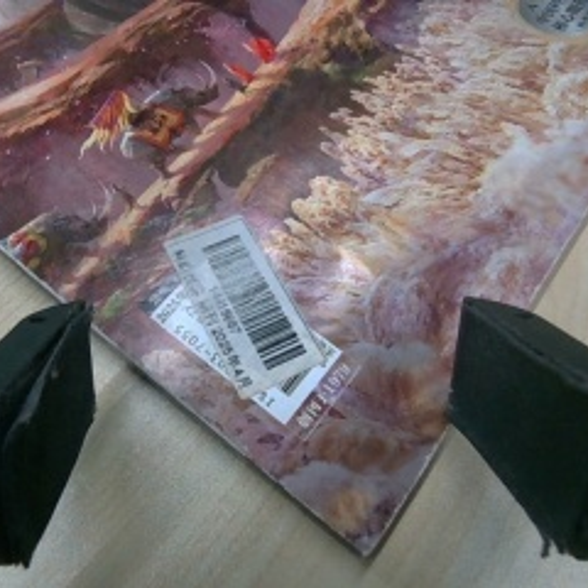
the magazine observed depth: 0.129 metres
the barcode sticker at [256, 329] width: 0.018 metres
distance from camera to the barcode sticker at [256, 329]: 0.110 metres
